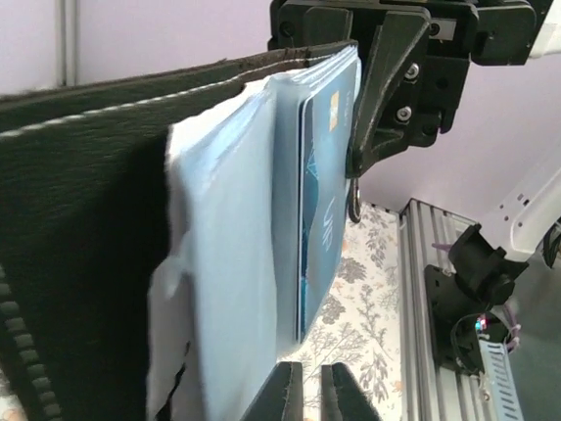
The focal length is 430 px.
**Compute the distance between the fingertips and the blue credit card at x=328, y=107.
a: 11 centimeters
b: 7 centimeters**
b: 7 centimeters

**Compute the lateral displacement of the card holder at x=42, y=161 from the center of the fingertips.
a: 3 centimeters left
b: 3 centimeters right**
a: 3 centimeters left

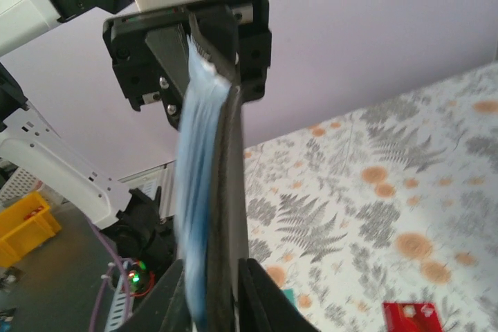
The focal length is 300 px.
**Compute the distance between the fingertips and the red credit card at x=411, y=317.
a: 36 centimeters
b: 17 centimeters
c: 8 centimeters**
a: 36 centimeters

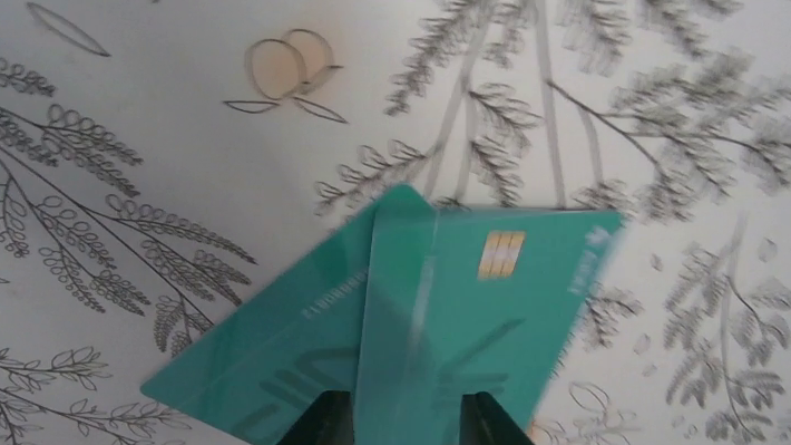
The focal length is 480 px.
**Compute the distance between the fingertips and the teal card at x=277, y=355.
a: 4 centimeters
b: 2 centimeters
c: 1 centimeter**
a: 4 centimeters

